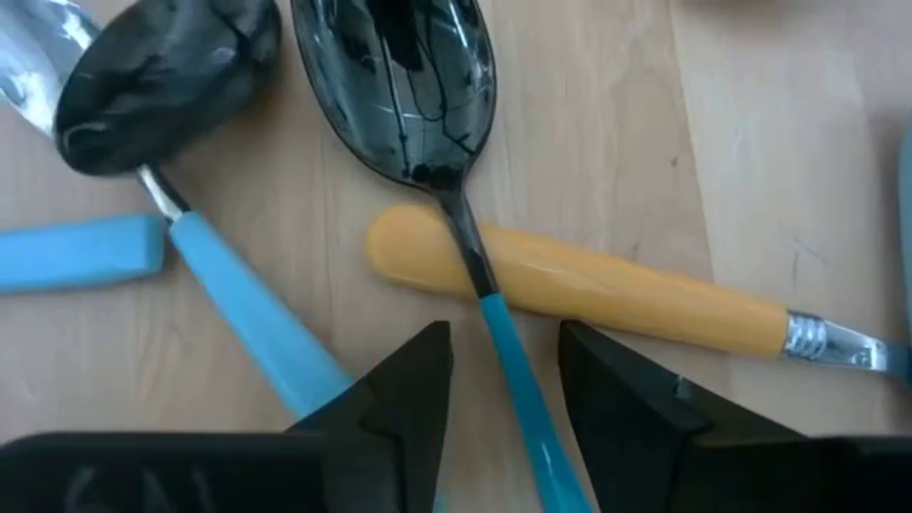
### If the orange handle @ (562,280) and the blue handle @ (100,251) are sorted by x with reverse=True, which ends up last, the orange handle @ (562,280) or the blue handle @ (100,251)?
the blue handle

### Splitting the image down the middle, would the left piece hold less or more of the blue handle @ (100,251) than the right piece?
more

